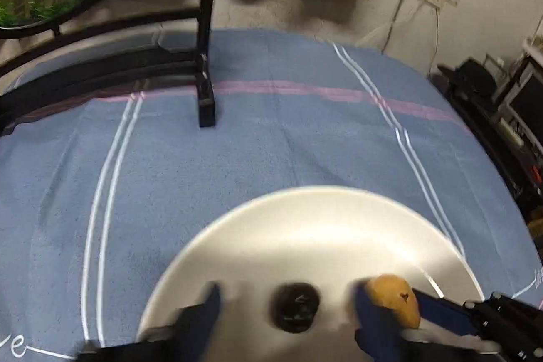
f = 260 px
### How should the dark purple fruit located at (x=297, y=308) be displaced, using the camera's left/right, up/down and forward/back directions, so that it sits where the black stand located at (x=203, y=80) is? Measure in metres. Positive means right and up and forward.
[-0.09, 0.20, 0.07]

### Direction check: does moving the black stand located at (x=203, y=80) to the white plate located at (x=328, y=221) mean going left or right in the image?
right

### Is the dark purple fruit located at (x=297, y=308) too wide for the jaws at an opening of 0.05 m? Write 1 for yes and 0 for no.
0

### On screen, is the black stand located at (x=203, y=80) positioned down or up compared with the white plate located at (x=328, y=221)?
up

